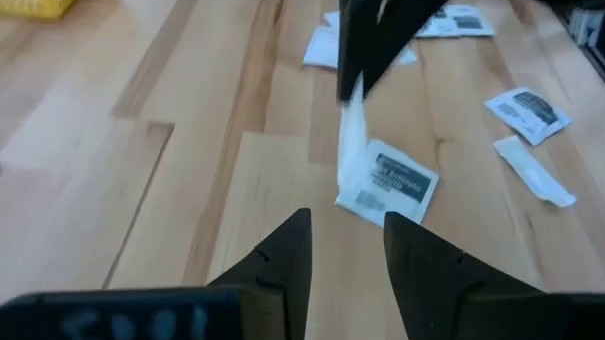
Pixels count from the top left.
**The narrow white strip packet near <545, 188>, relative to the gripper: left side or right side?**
Right.

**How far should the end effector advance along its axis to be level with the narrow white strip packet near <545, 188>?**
About 10.2 cm.

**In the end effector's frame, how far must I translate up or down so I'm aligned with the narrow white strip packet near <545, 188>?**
Down 3.1 cm.

